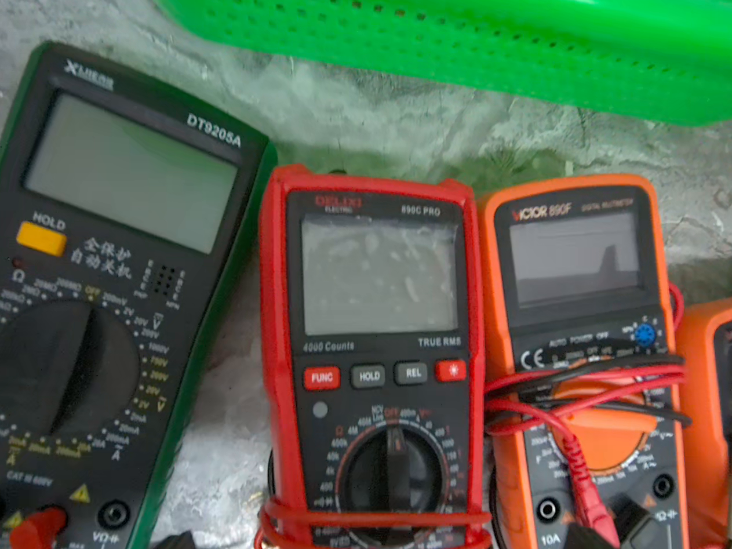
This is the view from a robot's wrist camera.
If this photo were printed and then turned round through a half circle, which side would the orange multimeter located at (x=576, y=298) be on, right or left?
Left.
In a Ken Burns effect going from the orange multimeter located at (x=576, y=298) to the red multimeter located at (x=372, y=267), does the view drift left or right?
Left.
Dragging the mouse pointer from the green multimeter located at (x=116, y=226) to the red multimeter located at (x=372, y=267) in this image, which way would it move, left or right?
Right.
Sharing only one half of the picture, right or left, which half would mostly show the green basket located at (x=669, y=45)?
Right.
